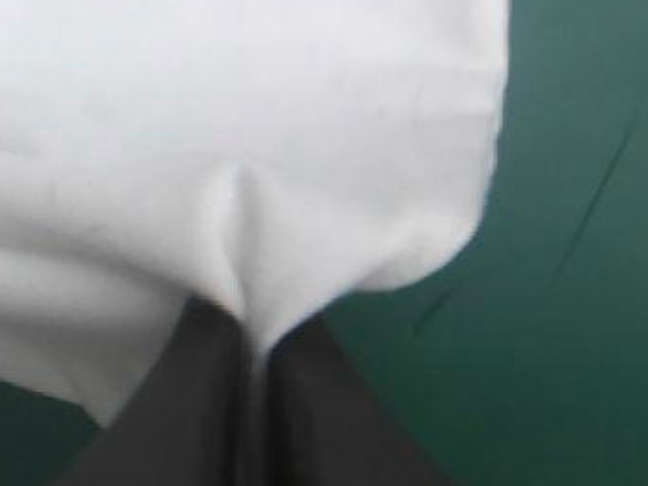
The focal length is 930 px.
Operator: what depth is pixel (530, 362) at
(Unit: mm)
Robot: 210 millimetres
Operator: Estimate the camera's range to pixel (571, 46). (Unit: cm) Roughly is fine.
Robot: 19 centimetres
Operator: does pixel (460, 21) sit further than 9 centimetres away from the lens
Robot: yep
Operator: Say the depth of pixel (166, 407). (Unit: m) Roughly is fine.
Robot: 0.09 metres
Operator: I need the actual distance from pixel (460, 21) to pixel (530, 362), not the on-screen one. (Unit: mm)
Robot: 78 millimetres
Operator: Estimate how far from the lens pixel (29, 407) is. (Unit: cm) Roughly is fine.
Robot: 21 centimetres
